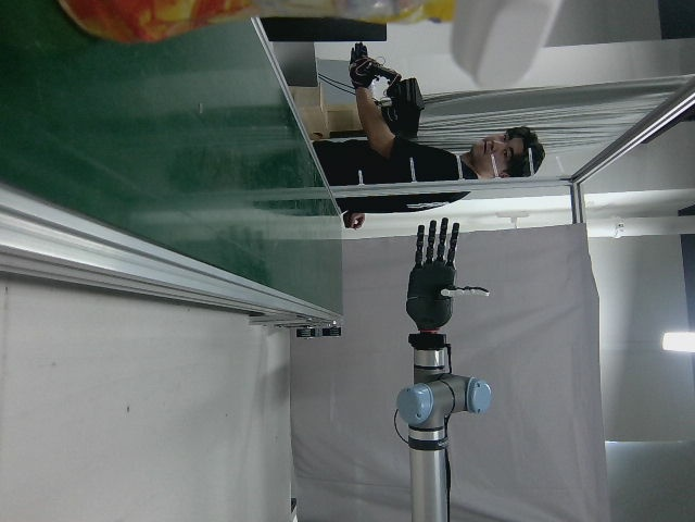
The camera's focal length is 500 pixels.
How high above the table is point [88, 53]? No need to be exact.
0mm.
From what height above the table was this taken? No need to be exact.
123mm.
